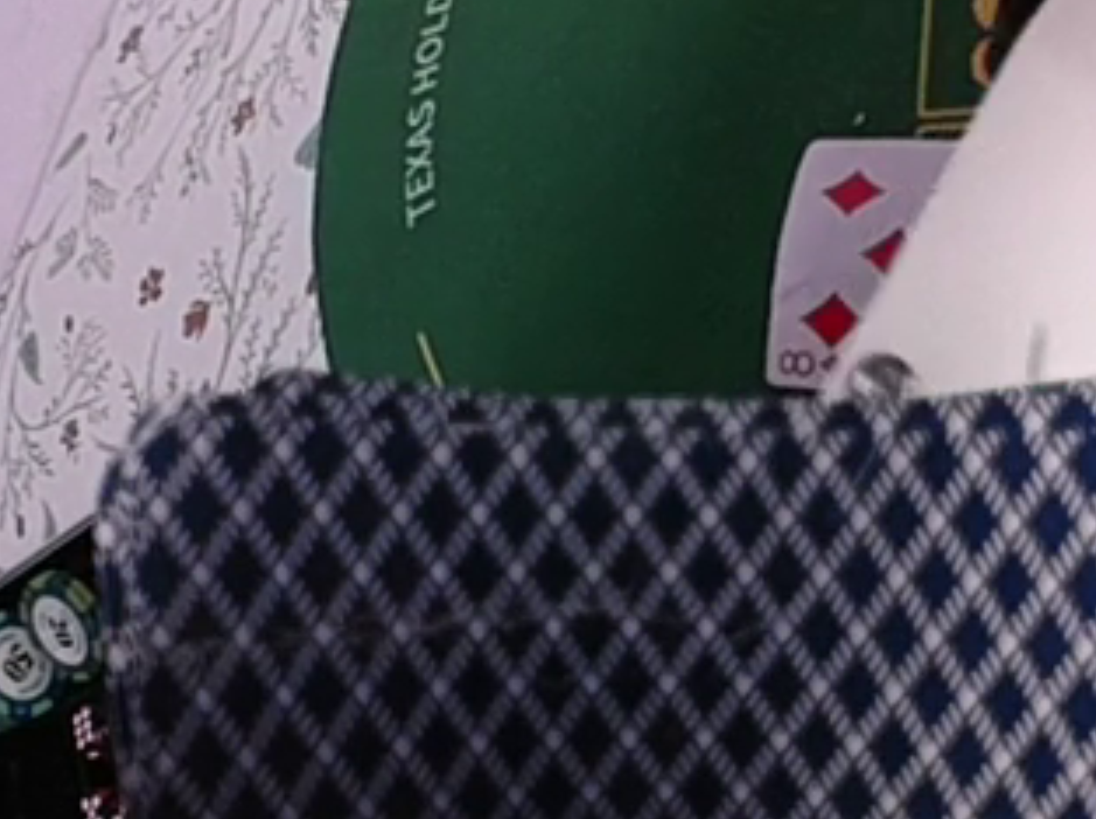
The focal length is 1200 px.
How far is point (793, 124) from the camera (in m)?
0.284
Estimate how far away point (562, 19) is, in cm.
33.4
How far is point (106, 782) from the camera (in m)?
0.350
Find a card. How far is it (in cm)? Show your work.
Position in the image: (856, 190)
Endpoints: (768, 377), (885, 142)
Span in pixels = √((885 − 768)² + (377 − 142)²) = 263 px
Physical span ≈ 6.1 cm
Distance = focal length × physical span / span in pixels = 1200 × 6.1 / 263 = 27.8 cm
